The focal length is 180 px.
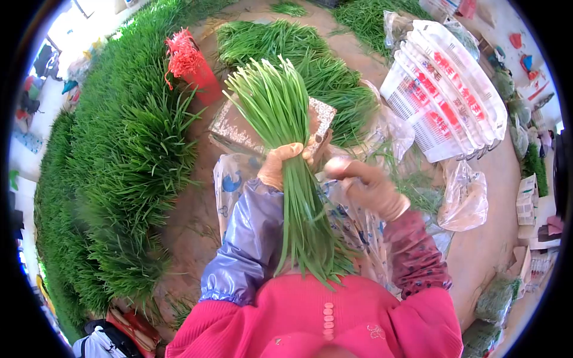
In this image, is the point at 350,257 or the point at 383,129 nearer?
the point at 350,257

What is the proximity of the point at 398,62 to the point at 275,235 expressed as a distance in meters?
0.972

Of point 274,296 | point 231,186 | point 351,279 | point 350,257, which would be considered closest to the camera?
point 274,296

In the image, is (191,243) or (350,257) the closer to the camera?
(350,257)

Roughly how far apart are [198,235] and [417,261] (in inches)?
37.05

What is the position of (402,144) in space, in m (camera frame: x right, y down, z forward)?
(0.660, -0.177, 0.898)

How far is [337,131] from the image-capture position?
94.4 cm

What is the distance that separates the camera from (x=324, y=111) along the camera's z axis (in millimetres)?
690

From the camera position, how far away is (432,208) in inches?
32.10

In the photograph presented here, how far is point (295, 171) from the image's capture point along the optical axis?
0.344 meters

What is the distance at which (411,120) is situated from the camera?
875 mm

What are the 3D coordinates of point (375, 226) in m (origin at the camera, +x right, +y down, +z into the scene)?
(0.234, 0.140, 0.438)

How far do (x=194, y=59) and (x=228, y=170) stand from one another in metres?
0.557

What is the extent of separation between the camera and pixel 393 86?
2.776 feet

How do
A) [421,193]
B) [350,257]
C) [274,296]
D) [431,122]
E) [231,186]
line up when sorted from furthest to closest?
1. [421,193]
2. [431,122]
3. [231,186]
4. [350,257]
5. [274,296]

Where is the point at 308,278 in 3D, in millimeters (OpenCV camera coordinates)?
(34, 172, 266)

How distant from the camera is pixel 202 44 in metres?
1.130

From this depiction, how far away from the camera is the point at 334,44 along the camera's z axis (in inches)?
43.72

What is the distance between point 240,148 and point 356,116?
0.642 m

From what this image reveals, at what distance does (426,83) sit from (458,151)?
0.401 metres

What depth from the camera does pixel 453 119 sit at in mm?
601

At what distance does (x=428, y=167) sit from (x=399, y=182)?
0.256 meters

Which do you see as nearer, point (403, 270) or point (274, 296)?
point (274, 296)
